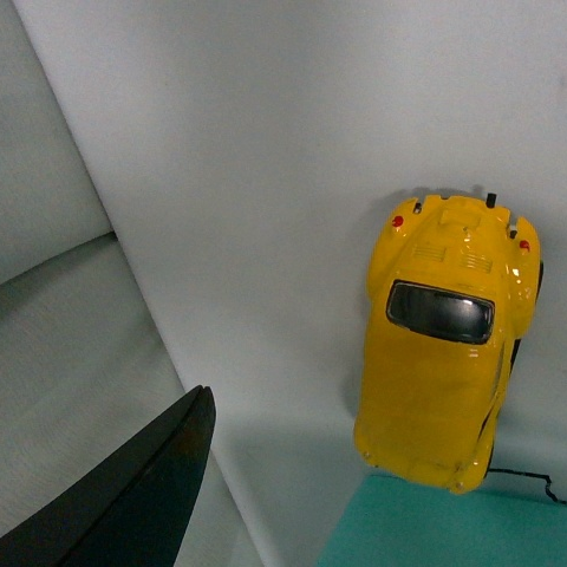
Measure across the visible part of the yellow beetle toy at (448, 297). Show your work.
True size ≈ 8.6 cm
Edges: (402, 478), (475, 197)
Size in pixels = √((475 − 402)² + (478 − 197)²) = 290 px
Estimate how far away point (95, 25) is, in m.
0.147
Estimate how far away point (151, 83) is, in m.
0.150
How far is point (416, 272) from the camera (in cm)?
12.0
